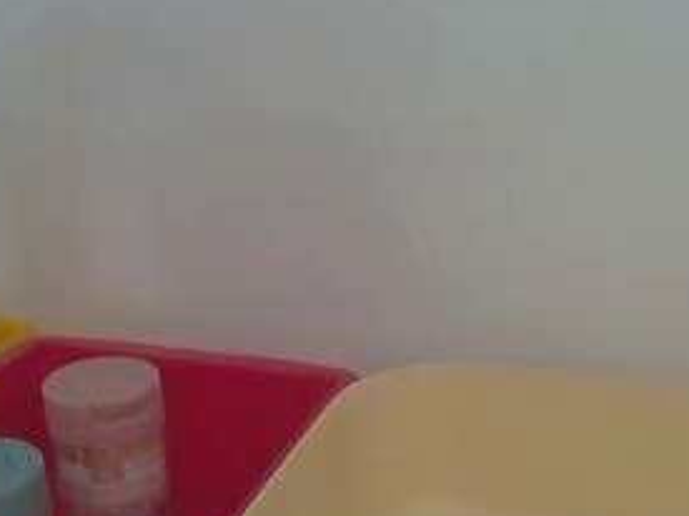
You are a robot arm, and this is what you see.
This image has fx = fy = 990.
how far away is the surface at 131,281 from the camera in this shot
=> Maybe 55.0 cm.
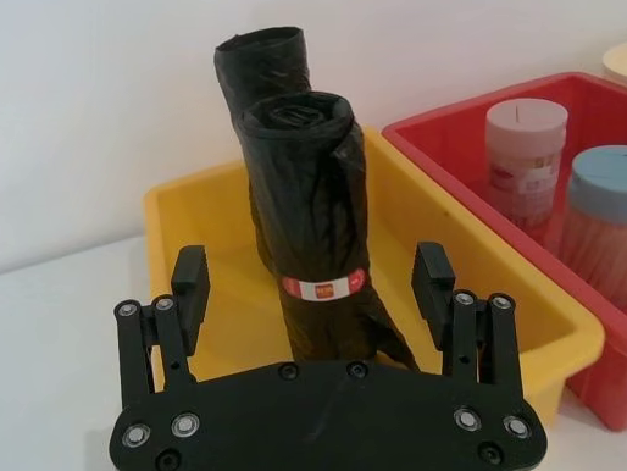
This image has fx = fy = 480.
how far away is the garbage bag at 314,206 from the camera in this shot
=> Maybe 18.4 cm.
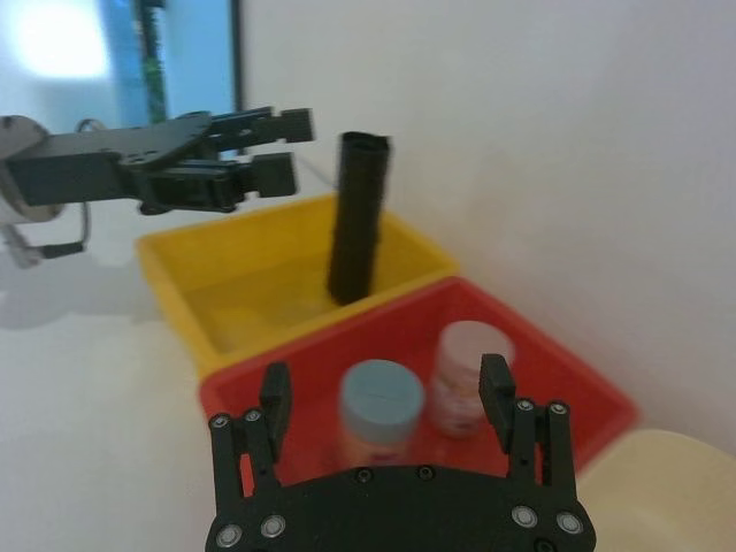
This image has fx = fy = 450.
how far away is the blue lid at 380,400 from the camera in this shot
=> Maybe 26.9 cm.
